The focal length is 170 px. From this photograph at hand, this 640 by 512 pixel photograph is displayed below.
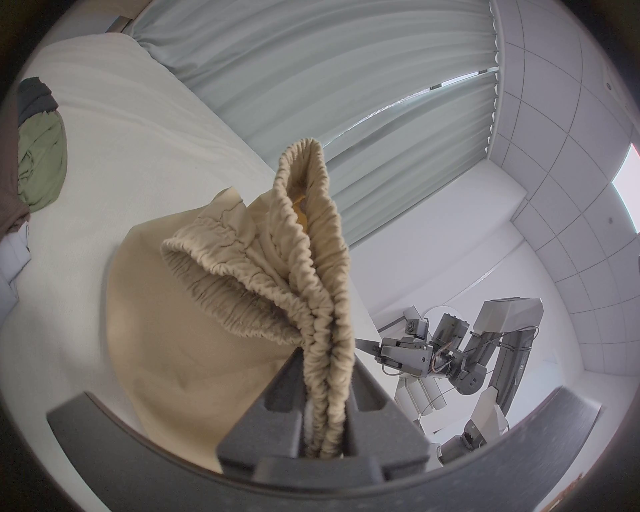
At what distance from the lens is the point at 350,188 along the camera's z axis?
1.51 metres

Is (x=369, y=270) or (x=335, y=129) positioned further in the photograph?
(x=369, y=270)

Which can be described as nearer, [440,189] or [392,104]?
[392,104]

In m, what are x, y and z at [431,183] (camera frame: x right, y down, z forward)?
(1.351, -0.883, 1.769)

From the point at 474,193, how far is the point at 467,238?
647mm

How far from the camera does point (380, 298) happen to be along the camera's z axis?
82.13 inches

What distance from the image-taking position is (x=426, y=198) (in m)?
1.99

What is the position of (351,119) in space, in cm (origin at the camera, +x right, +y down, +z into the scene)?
(22.0, -93.8, 98.1)

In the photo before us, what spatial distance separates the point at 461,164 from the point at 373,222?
143.8 cm

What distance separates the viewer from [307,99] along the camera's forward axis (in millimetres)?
802

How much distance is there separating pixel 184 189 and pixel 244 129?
87.6 cm

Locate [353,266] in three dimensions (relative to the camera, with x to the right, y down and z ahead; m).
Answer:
(0.434, 0.126, 2.172)

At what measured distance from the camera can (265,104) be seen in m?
0.76

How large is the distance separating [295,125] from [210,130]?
0.61m

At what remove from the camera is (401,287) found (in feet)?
6.63

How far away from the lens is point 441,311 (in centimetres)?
201.9

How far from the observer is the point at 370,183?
1532mm

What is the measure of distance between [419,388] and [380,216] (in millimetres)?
2263

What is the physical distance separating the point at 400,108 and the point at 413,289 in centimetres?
192.1

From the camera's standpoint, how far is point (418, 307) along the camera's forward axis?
2.08 m

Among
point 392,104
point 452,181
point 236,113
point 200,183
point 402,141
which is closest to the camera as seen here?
point 200,183

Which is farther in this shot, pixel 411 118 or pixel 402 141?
pixel 402 141

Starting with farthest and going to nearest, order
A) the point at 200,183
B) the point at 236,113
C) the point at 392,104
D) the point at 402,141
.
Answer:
the point at 402,141 > the point at 392,104 > the point at 236,113 > the point at 200,183
